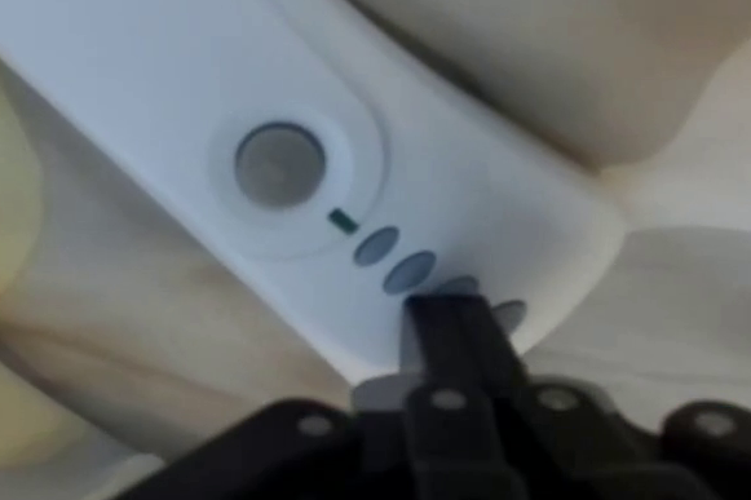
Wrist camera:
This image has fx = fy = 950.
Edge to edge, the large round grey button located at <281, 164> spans 1.5 centimeters.
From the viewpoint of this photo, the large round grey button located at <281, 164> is 15.6 centimeters away.
